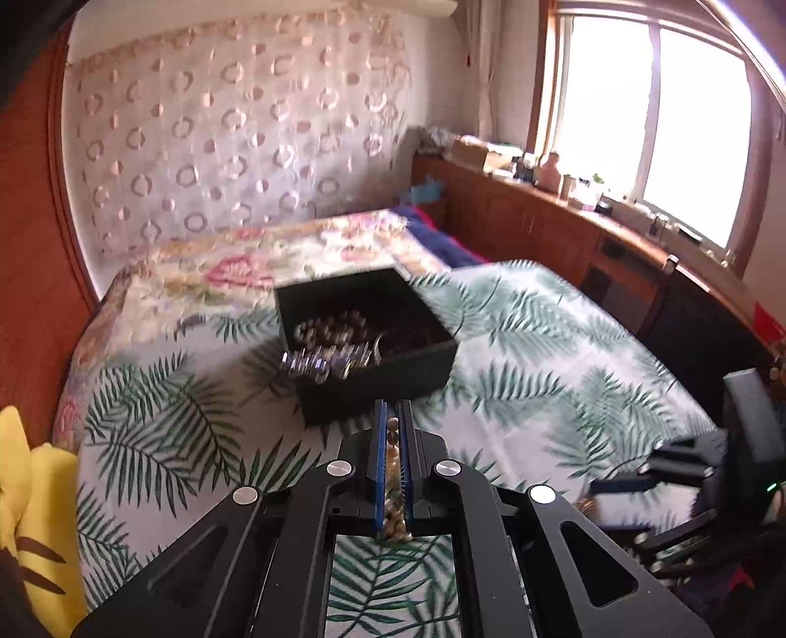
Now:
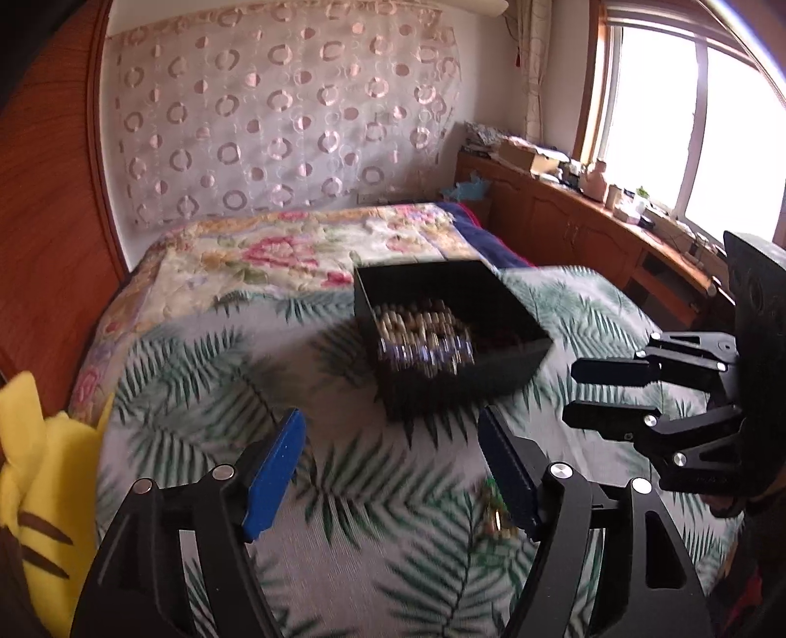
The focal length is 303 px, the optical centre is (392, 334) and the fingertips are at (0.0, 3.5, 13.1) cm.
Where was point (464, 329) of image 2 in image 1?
[376, 336]
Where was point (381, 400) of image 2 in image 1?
[301, 407]
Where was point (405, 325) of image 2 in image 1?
[317, 337]
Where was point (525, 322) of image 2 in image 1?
[433, 325]
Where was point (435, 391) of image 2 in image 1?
[346, 396]
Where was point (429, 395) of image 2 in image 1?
[340, 400]
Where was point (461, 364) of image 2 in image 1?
[353, 370]
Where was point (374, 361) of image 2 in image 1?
[283, 373]
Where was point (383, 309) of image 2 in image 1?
[306, 324]
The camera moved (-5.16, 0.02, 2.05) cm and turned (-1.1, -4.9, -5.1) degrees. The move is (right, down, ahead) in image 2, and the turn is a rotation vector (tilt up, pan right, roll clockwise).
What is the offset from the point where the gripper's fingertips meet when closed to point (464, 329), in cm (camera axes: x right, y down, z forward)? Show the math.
Match in image 1: (376, 336)
Lens distortion: small
Corrected for the turn = (376, 336) rotated by (1.1, 4.9, 5.1) degrees = (402, 330)
Parallax in x = 402 - 464 = -62 px
Pixels from centre = 402 - 392 = 10 px
Depth = (focal length * move right - pixels from centre * move ahead) / parallax = (303 * (-5.16) - 10 * 2.05) / (-62) = (-1563.48 - 20.5) / (-62) = -1583.98 / (-62) = 25.5 cm
Right of the camera = (x - centre x) * depth / focal length = (464 - 392) * 25.5 / 303 = 6.1 cm
Down from the camera = (y - centre y) * depth / focal length = (329 - 334) * 25.5 / 303 = -0.4 cm
From the fingertips = (right, down, depth) - fingertips = (6.1, -0.4, 25.5) - (0.0, 3.5, 13.1) = (6.1, -3.9, 12.4) cm
If I closed now, would that point be between the fingertips? no
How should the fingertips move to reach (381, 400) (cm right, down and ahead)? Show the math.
Match in image 1: (301, 407)
Lens distortion: too large to triangulate
Depth by eye ~ 22.4 cm
Right of the camera = (x - centre x) * depth / focal length = (381 - 392) * 22.4 / 303 = -0.8 cm
Down from the camera = (y - centre y) * depth / focal length = (400 - 334) * 22.4 / 303 = 4.9 cm
From the fingertips = (right, down, depth) - fingertips = (-0.8, 4.9, 22.4) - (0.0, 3.5, 13.1) = (-0.8, 1.4, 9.3) cm
If I closed now, would that point be between the fingertips? no
